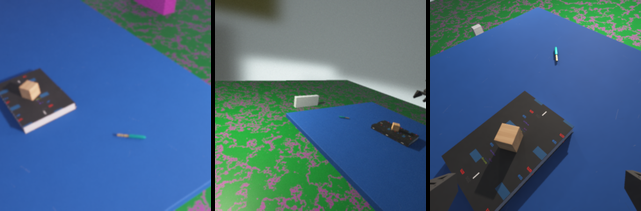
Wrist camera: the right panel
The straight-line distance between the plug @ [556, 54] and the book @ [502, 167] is 0.36m.
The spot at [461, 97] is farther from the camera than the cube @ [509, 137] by 0.16m.
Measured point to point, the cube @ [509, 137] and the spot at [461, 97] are 0.24m apart.
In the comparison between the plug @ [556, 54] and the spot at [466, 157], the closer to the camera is the spot at [466, 157].
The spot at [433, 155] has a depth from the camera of 0.36m.
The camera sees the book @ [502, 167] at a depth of 0.30m.
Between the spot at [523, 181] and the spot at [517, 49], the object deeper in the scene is the spot at [517, 49].
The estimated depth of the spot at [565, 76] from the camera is 0.45m.
